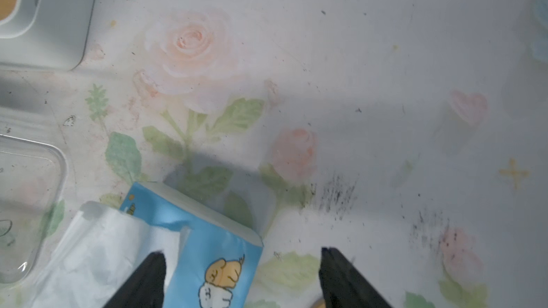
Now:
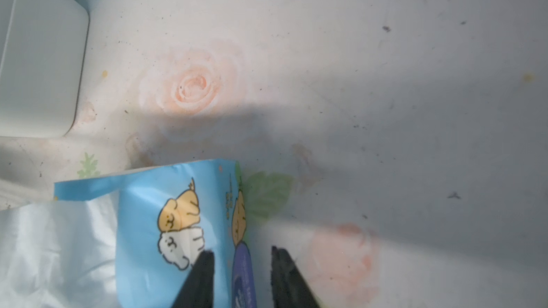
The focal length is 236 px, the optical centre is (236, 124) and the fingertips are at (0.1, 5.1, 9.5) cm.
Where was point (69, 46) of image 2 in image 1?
out of view
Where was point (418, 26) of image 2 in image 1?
[341, 13]
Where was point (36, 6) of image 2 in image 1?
out of view
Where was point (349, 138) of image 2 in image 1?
[300, 77]
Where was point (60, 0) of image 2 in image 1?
out of view
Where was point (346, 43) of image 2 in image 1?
[299, 18]
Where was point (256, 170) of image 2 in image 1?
[238, 97]
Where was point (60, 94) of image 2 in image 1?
[75, 33]
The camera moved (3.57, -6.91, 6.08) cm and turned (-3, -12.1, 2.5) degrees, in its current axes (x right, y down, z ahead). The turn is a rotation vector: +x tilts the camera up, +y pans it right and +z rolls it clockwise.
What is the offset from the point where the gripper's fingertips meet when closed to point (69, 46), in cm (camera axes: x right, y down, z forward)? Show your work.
In image 1: out of view, so can't triangulate
Estimated depth ≈ 20.5 cm
Right of the camera ≈ -14.6 cm
Down from the camera ≈ -6.4 cm
From the fingertips = (right, down, depth) - fingertips = (-14.6, -6.4, 20.5) - (0.1, 5.1, 9.5) = (-14.7, -11.5, 11.0) cm
Between the fingers? no
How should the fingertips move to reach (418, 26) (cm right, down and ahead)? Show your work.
In image 1: (341, 13)
Lens distortion: small, but non-square pixels can throw off triangulation
Estimated depth ≈ 15.7 cm
Right of the camera ≈ 12.1 cm
Down from the camera ≈ -6.1 cm
From the fingertips = (right, down, depth) - fingertips = (12.1, -6.1, 15.7) - (0.1, 5.1, 9.5) = (12.0, -11.2, 6.2) cm
Between the fingers? no
